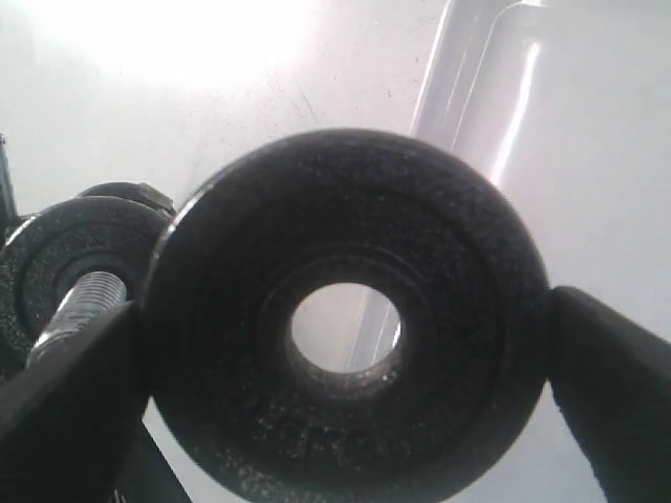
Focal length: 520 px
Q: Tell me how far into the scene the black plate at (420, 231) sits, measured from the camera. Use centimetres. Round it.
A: 10 cm
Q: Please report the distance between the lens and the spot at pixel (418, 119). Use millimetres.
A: 257 mm
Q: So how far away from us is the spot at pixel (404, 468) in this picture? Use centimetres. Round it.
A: 11 cm
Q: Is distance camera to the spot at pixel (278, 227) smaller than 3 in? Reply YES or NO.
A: NO
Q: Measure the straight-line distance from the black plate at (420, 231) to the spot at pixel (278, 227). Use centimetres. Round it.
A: 3 cm
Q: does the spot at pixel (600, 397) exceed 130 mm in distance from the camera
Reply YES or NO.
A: NO
